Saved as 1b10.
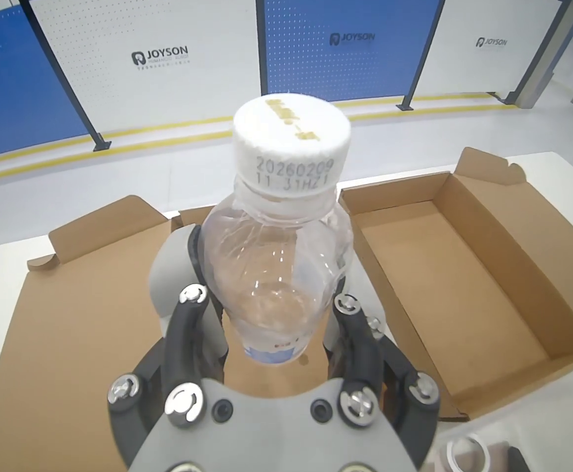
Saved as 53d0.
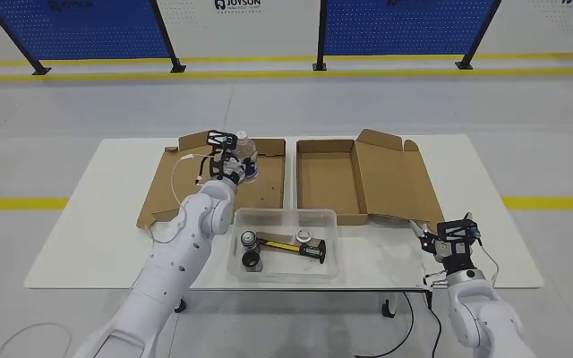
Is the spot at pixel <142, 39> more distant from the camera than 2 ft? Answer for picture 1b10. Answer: yes
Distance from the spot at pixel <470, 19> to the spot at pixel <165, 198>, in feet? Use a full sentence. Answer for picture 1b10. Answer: The spot at pixel <165, 198> and the spot at pixel <470, 19> sit about 9.5 ft from each other.
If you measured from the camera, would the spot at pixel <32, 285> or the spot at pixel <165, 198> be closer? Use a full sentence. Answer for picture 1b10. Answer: Of the spot at pixel <32, 285> and the spot at pixel <165, 198>, the camera is closer to the spot at pixel <32, 285>.
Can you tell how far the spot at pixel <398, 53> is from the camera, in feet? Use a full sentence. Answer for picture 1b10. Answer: The range from the camera to the spot at pixel <398, 53> is 6.8 ft.
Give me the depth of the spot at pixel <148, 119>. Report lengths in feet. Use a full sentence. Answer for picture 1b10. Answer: The image puts the spot at pixel <148, 119> at a depth of 6.5 ft.
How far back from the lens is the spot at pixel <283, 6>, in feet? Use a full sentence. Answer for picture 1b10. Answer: The spot at pixel <283, 6> has a depth from the camera of 5.4 ft.
